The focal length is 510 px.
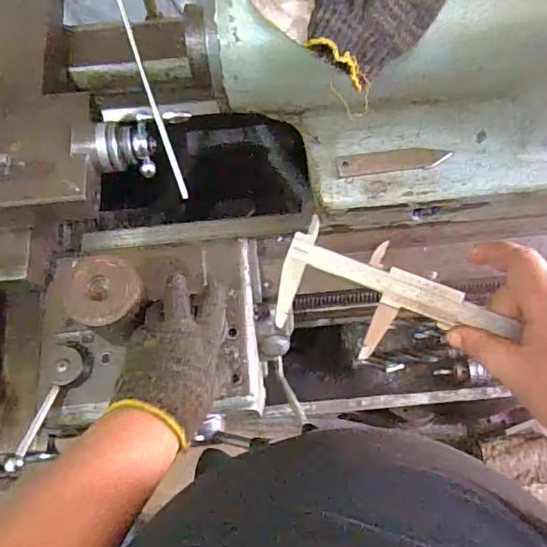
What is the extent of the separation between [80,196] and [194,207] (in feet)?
1.038

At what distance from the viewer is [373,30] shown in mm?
455

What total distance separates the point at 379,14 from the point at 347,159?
186 mm

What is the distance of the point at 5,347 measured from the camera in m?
0.594

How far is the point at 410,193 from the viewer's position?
0.605 m

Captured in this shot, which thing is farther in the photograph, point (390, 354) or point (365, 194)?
point (390, 354)

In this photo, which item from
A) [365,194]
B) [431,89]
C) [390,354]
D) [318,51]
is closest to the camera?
[318,51]

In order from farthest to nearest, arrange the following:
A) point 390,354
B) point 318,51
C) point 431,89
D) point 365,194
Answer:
point 390,354 → point 365,194 → point 431,89 → point 318,51

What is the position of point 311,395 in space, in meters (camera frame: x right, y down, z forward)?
(0.072, 0.233, 0.980)

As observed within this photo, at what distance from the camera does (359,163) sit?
2.018 ft

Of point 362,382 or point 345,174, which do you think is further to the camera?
point 362,382

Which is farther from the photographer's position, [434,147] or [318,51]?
[434,147]

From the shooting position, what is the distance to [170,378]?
0.455 meters

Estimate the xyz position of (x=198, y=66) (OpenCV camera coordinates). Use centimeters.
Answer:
(-7.3, -20.2, 49.9)

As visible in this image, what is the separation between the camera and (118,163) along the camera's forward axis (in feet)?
1.869

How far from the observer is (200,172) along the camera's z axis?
0.832 m

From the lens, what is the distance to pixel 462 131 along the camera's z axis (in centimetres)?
60.2

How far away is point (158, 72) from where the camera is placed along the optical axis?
727 millimetres

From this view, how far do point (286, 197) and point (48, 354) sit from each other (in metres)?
0.438

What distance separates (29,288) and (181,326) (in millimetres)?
230

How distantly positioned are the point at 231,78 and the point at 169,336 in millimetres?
253

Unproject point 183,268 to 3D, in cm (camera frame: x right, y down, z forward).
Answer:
(-10.5, -0.6, 59.6)

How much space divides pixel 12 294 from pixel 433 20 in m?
0.535
